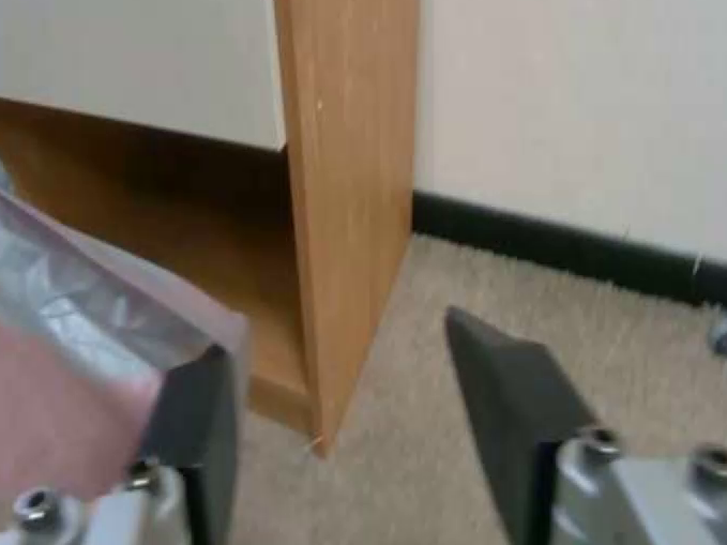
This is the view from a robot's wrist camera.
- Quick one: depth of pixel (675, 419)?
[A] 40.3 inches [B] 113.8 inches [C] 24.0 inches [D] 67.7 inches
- [C]
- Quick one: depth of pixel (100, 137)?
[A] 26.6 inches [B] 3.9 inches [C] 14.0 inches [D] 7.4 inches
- [A]
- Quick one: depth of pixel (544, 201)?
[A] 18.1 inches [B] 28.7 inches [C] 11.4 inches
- [B]
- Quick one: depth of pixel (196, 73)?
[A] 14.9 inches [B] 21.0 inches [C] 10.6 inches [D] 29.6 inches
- [A]
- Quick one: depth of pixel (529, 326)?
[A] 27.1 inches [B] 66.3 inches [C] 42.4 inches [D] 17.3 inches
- [A]
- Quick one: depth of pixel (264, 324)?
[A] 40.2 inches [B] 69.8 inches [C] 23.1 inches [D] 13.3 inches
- [C]
